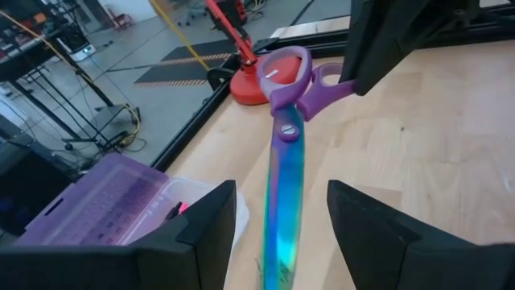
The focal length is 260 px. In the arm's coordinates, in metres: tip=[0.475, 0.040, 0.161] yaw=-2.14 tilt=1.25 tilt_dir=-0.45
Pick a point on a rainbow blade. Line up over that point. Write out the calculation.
Rainbow blade: at (282, 202)
Where the gripper would land: (283, 192)
Gap right in the picture ≈ 0.002 m
Gap up in the picture ≈ -0.013 m
Picture right, in the arm's axes = (cos(yaw), sin(yaw)) = (cos(-2.14), sin(-2.14)) = (-0.539, -0.842)
Picture up, in the arm's axes = (-sin(yaw), cos(yaw)) = (0.842, -0.539)
Move = gap right · picture right + gap up · picture up = 0.002 · (-0.539, -0.842) + (-0.013) · (0.842, -0.539) = (-0.012, 0.005) m
Goal = tip + move = (0.475, 0.040) + (-0.012, 0.005) = (0.463, 0.045) m
Distance to move = √((-0.012)² + 0.005²) = 0.013 m
Lined up before moving (within 0.02 m)? 0.013 < 0.02, so yes
